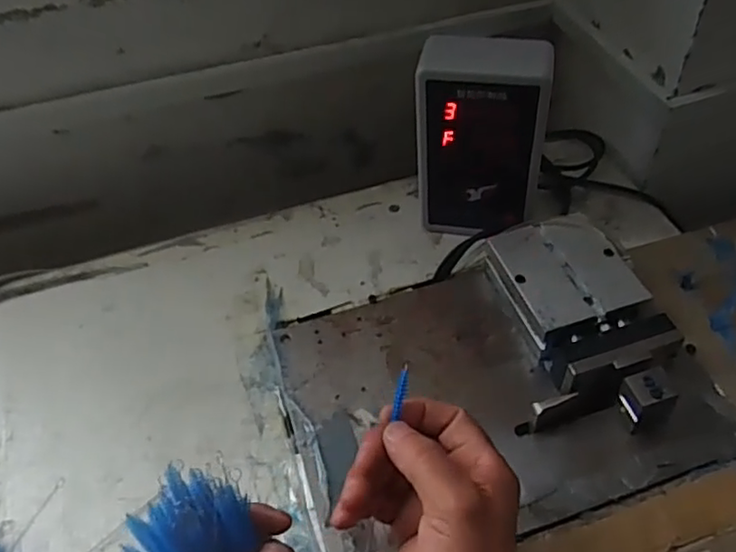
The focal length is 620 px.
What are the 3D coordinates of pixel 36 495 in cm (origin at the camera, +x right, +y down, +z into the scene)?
(-24.2, 16.1, 46.9)

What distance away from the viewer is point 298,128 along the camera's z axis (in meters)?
0.721

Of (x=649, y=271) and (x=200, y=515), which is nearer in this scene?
(x=200, y=515)

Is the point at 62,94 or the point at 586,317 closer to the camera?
the point at 586,317

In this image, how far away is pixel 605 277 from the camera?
497mm

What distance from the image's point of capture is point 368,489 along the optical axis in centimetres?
34.6

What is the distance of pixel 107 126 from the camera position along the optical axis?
65.2 cm

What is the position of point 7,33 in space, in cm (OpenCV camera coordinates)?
(-31.1, -21.1, 55.8)

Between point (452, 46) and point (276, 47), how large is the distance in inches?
8.86

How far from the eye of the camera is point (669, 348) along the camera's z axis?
0.456m

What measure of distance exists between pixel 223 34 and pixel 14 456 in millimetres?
414

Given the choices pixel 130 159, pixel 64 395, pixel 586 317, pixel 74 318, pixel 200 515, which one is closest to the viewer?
pixel 200 515

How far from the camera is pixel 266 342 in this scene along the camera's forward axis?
21.14 inches

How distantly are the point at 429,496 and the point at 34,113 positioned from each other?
54.0cm

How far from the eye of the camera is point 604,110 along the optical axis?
0.674 m

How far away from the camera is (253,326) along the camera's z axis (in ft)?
1.825

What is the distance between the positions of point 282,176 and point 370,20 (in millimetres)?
209

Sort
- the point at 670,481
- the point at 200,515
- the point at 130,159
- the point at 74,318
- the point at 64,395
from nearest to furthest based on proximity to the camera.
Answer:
1. the point at 200,515
2. the point at 670,481
3. the point at 64,395
4. the point at 74,318
5. the point at 130,159

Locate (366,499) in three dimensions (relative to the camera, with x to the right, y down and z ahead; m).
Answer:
(-0.001, 0.125, 0.347)

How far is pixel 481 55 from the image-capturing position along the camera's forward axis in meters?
0.487

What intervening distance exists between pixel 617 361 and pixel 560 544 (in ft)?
0.441

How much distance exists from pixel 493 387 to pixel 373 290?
0.497 ft

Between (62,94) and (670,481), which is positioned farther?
(62,94)
